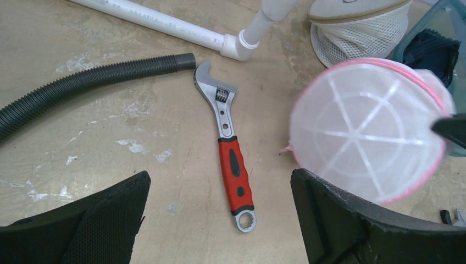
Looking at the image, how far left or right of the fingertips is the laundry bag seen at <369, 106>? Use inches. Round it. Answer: 6 right
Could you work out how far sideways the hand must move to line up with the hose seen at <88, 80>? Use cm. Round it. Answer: 17 left
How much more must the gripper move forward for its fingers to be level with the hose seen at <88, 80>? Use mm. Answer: 154
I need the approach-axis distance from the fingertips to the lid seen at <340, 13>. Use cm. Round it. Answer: 31
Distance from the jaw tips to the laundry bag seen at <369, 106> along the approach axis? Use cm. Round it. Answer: 10
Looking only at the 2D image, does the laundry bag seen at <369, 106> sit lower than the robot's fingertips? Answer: no
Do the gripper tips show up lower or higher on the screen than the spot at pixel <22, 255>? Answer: higher
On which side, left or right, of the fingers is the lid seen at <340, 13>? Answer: right
